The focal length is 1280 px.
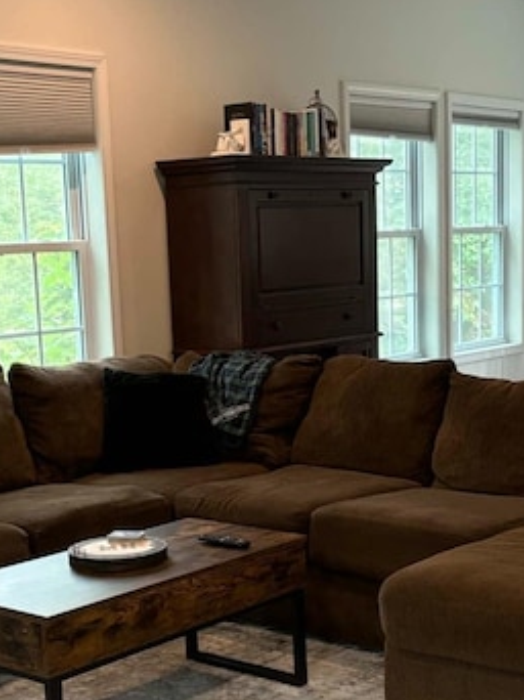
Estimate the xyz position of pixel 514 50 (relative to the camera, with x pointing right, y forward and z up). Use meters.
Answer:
(1.57, 8.16, 1.84)

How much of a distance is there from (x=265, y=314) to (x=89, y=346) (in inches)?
30.4

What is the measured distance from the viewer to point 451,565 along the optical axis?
10.5 ft

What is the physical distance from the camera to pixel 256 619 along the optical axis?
434 centimetres

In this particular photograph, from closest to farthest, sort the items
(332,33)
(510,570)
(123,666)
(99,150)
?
(510,570)
(123,666)
(99,150)
(332,33)

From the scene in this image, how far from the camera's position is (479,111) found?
787 cm

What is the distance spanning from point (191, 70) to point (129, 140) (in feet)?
1.75

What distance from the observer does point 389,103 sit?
23.4 ft

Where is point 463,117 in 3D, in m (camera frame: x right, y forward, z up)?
(1.19, 7.75, 1.36)

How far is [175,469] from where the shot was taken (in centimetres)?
481

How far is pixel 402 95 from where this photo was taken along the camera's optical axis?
23.5 ft

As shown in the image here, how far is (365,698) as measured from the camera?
3555 mm

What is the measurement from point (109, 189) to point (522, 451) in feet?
7.14

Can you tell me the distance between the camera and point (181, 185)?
563 centimetres

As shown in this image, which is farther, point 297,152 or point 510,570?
point 297,152

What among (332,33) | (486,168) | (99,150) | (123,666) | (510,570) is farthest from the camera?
(486,168)

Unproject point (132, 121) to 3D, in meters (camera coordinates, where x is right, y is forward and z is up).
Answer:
(-0.55, 5.58, 0.96)

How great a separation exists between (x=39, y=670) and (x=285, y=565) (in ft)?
2.96

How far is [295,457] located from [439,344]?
294cm

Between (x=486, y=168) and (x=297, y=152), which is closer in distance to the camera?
(x=297, y=152)

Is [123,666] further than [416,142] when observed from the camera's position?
No

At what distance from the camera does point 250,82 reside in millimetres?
6201

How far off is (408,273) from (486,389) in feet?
10.2
